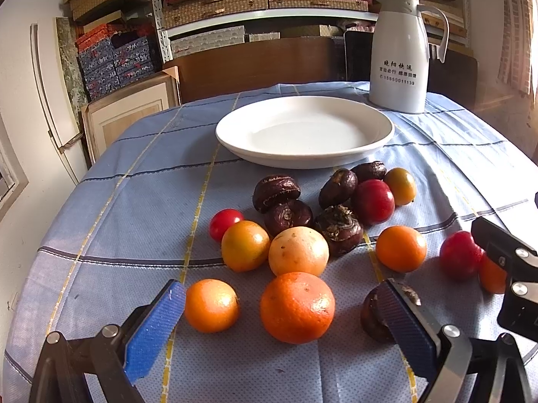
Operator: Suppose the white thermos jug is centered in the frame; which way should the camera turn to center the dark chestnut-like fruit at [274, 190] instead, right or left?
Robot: left
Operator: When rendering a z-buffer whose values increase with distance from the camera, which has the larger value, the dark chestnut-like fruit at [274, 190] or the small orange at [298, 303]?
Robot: the dark chestnut-like fruit
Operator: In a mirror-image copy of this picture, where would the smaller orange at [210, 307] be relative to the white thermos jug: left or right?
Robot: right
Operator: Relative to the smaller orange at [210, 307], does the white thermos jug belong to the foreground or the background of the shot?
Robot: the background
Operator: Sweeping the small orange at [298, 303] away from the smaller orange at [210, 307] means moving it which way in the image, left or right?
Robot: right
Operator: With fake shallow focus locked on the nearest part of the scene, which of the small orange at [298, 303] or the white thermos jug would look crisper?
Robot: the small orange
